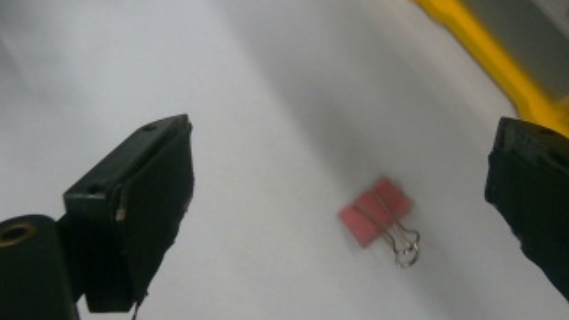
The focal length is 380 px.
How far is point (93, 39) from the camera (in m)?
0.292
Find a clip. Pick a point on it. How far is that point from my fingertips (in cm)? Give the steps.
Where the fingertips would meet: at (331, 139), depth ≈ 11.2 cm
Clip: at (373, 215), depth ≈ 26.0 cm
Ahead = object depth - fingertip depth = 26.0 - 11.2 = 14.8 cm
Right of the fingertips ≈ 4.0 cm
Down from the fingertips ≈ 6.0 cm
Total distance = √(ahead² + right² + down²) = √(14.8² + 4.0² + 6.0²) = 16.5 cm
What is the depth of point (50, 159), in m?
0.273
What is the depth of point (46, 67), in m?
0.287
